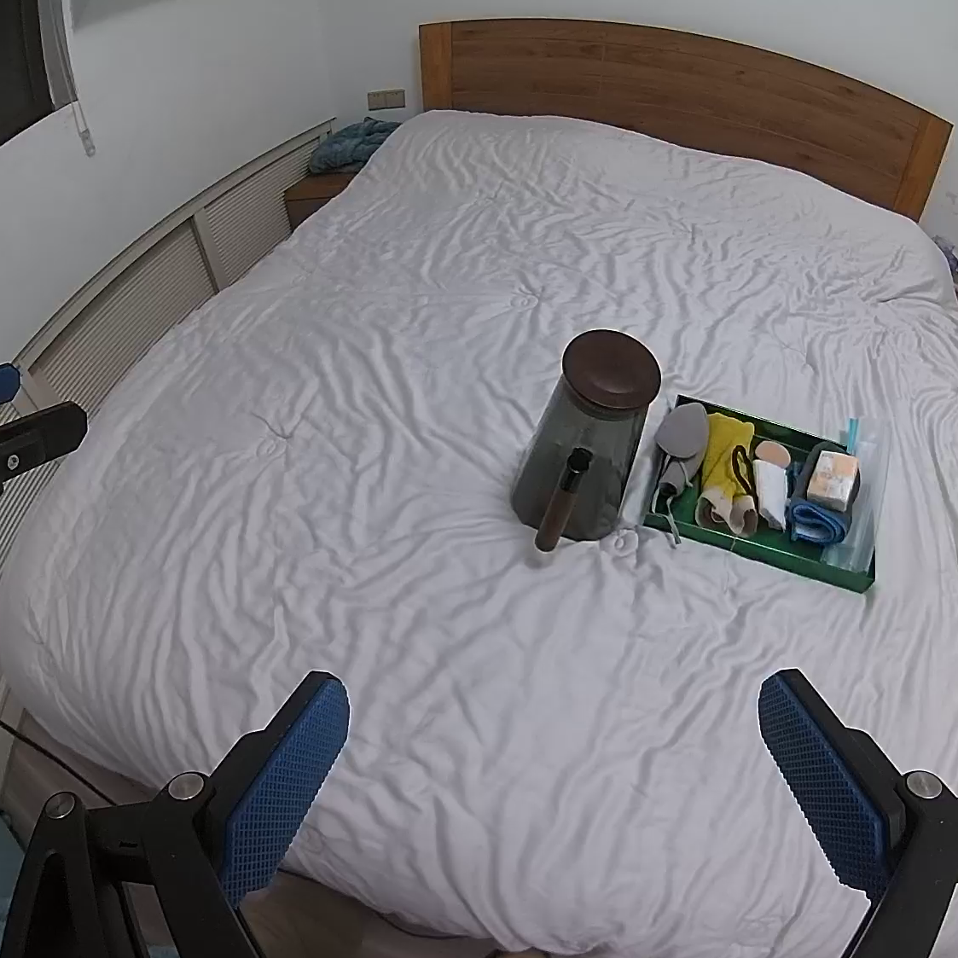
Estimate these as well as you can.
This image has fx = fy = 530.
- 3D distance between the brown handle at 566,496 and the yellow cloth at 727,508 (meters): 0.21
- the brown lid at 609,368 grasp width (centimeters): 9
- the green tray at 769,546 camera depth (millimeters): 565
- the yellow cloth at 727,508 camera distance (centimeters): 57
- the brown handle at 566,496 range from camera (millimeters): 475
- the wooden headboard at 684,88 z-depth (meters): 1.21
